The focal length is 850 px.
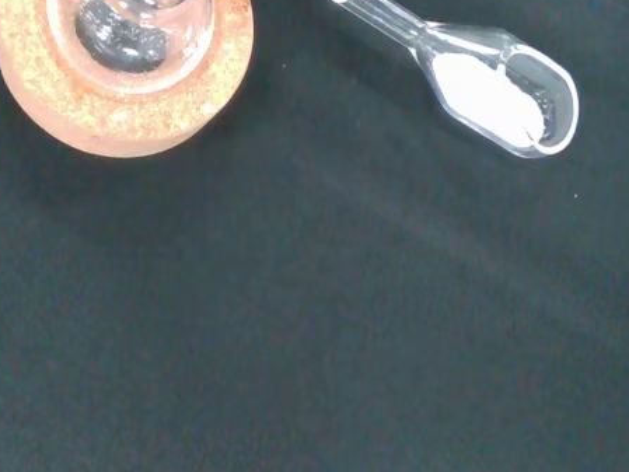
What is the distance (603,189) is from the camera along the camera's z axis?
35.1cm

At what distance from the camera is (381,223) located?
31.4 centimetres

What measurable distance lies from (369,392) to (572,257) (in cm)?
10.1

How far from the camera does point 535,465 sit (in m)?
0.327

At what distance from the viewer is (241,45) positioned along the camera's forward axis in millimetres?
271

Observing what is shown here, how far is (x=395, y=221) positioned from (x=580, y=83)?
0.102m

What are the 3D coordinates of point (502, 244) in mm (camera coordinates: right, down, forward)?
(72, 3, 331)

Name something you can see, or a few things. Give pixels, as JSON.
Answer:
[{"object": "glass scoop", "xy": [481, 87]}]

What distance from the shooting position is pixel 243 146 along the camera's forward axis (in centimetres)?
29.7

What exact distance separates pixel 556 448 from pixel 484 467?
1.26 inches

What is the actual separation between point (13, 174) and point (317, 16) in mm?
122

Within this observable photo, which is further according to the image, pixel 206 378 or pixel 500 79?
pixel 500 79

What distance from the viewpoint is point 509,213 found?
334mm

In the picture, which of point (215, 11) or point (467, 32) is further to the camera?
point (467, 32)

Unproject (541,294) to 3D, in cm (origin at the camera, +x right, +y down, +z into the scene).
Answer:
(8.7, 2.3, 33.5)

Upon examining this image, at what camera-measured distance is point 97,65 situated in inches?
9.99

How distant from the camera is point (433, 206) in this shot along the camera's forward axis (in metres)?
0.322
